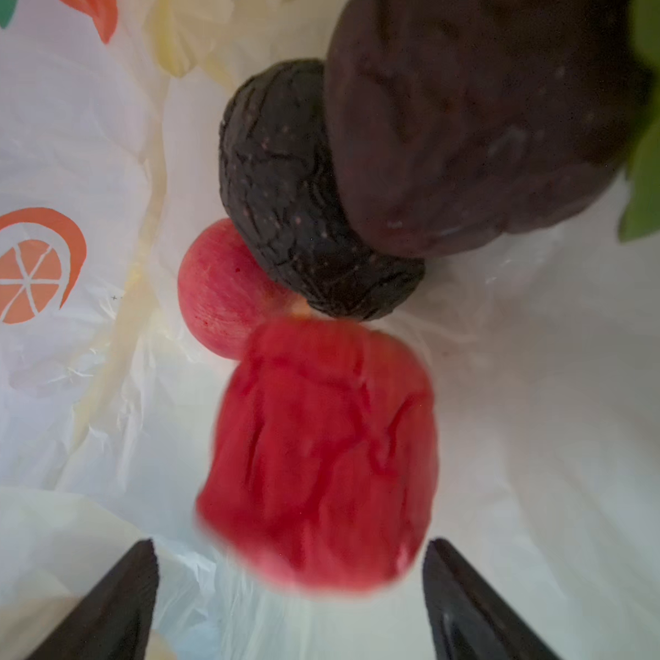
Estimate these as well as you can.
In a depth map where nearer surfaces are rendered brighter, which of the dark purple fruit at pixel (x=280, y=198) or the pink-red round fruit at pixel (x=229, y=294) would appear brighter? The dark purple fruit.
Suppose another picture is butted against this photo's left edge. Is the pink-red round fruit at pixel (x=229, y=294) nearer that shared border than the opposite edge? Yes.
